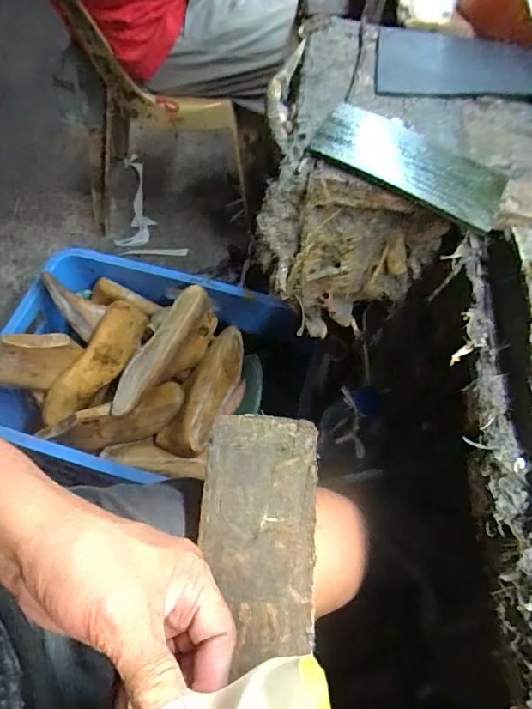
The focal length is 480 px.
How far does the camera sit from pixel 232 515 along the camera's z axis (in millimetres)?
373

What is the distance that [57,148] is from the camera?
1.31 metres

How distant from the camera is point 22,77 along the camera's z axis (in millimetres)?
1469

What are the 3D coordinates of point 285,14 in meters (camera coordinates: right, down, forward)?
(0.029, -0.518, 0.735)

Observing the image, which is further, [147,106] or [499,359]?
[147,106]

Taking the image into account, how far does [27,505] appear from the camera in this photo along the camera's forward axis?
250 millimetres

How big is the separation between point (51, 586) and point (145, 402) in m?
0.52

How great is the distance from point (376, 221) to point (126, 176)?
1.10 metres

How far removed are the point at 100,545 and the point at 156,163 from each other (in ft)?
4.31

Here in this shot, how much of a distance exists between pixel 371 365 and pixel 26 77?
5.050 ft

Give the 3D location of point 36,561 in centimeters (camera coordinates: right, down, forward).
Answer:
(-11.3, 10.2, 23.7)

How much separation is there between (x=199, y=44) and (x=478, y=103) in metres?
0.51

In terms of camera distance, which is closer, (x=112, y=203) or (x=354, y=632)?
(x=354, y=632)

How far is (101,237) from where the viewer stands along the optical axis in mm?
1195

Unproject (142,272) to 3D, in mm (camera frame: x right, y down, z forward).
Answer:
(-224, -149, 878)

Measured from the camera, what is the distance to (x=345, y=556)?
1.339 ft

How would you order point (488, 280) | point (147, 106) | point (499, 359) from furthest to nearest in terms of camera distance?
point (147, 106) → point (488, 280) → point (499, 359)

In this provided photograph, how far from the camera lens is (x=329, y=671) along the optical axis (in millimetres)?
764

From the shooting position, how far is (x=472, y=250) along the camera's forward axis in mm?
384

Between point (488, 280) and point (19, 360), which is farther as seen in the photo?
point (19, 360)

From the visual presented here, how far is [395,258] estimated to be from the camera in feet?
1.43

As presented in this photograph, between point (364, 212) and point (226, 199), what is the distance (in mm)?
930

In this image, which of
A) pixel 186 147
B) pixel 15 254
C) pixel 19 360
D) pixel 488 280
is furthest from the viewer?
pixel 186 147
